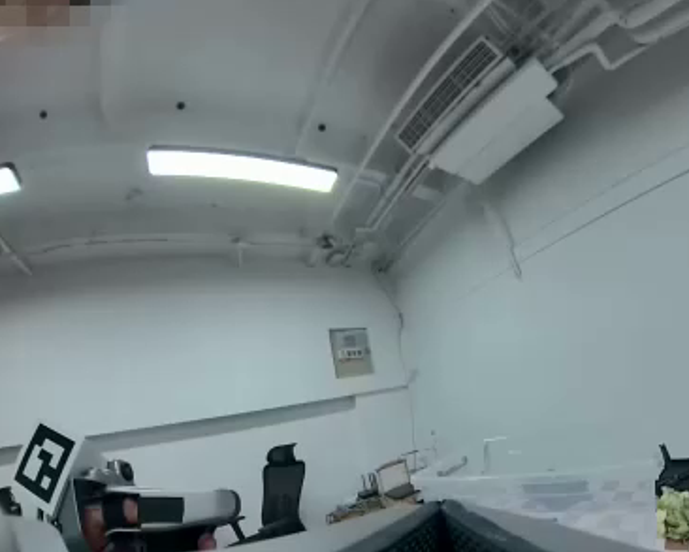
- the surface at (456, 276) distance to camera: 2.59 m
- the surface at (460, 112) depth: 1.73 m
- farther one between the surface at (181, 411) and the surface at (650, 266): The surface at (181, 411)
